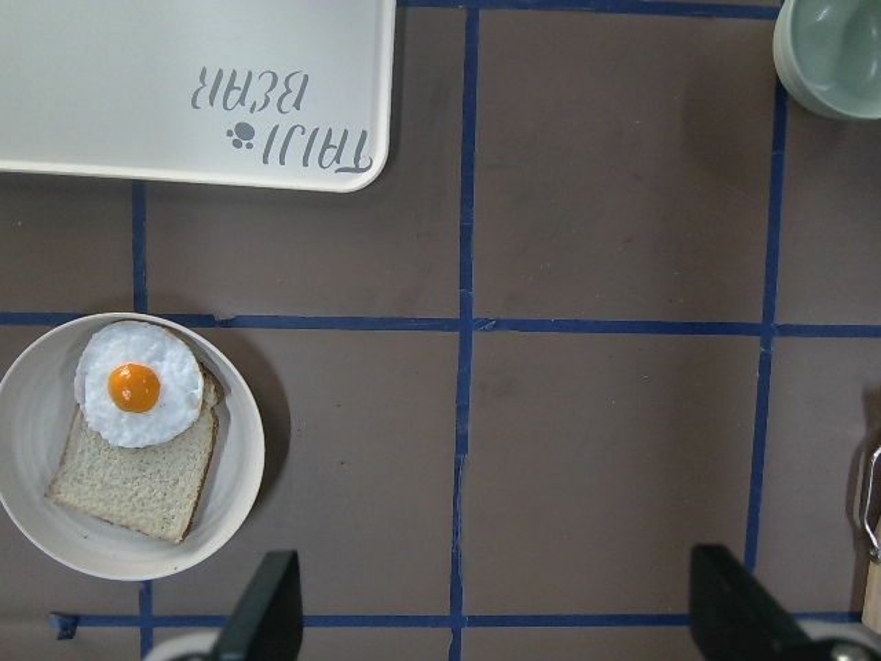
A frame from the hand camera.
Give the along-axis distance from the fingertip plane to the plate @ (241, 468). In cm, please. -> 31.8 centimeters
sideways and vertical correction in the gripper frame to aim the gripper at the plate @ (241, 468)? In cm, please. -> 16.6 centimeters to the left, 8.3 centimeters down
